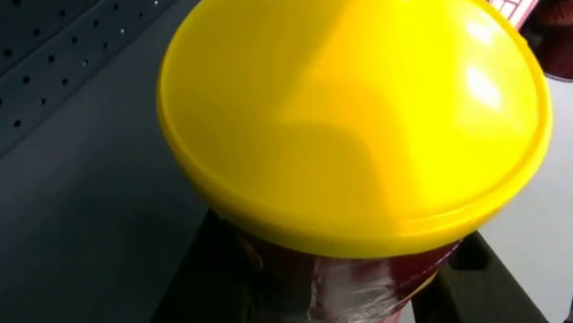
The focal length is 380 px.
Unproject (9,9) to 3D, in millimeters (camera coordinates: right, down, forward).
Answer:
(-186, -102, 260)

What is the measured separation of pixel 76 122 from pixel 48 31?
0.071 meters

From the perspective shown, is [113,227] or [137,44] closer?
[113,227]

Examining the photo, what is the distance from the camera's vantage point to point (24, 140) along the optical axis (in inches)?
11.97

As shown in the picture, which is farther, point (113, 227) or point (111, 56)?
point (111, 56)

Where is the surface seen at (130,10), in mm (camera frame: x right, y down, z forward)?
(-147, -141, 360)

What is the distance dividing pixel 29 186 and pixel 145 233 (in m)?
0.098

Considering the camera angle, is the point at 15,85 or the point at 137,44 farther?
the point at 137,44

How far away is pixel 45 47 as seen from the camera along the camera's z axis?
0.295m

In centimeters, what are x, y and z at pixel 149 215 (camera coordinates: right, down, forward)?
(-9.9, 3.9, 27.4)

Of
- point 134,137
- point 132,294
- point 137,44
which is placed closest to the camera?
point 132,294

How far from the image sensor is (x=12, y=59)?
276 mm

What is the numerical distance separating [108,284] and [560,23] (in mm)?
353

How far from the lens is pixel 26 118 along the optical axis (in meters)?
0.302

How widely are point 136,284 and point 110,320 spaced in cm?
2.5

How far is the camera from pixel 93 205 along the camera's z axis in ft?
0.907

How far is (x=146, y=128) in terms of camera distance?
31.7 centimetres

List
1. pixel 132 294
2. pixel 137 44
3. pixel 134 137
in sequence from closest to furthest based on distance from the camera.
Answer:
pixel 132 294 < pixel 134 137 < pixel 137 44

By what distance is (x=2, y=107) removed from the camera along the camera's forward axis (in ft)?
0.928

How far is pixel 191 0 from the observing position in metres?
0.415

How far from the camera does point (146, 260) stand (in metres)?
0.257

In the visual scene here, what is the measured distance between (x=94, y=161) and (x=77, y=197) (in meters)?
0.032

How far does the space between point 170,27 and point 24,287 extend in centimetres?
26.7
